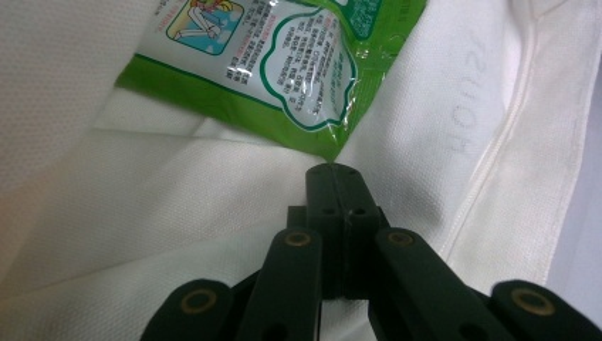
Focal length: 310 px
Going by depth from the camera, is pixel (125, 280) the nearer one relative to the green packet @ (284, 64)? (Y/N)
Y
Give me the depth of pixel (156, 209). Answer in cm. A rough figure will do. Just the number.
9
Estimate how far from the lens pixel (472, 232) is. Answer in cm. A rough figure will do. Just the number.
13
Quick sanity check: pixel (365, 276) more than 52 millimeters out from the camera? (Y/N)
Y
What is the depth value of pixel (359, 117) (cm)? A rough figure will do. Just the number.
12
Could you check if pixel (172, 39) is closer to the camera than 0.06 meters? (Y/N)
N
